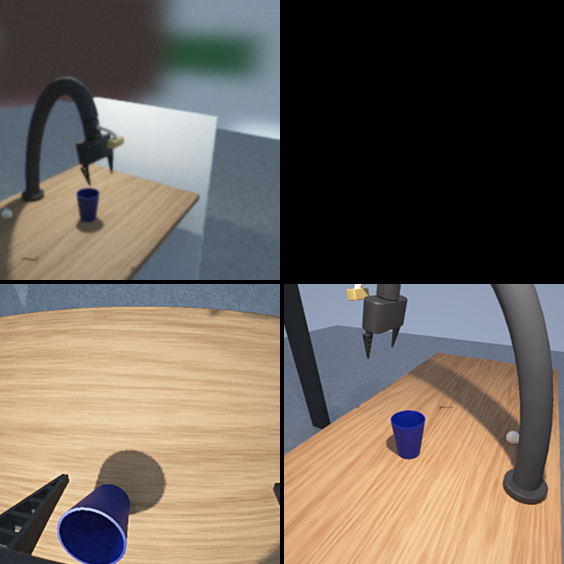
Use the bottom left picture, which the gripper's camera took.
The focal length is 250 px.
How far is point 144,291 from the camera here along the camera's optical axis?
1.043 metres

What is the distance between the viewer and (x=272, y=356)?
30.6 cm

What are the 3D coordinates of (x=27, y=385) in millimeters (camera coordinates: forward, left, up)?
(359, 172, 55)

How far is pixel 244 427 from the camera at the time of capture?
0.326m

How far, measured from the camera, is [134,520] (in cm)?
36.7

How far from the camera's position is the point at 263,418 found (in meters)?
0.321

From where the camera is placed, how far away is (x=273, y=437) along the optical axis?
0.322 metres

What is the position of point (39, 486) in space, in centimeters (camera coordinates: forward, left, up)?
(38.0, 16.2, -10.0)

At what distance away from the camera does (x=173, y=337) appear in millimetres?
321

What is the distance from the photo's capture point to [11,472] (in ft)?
1.262

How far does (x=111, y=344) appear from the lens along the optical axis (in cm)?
33.3

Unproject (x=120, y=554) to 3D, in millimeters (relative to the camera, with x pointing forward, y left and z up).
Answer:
(267, 25, -150)
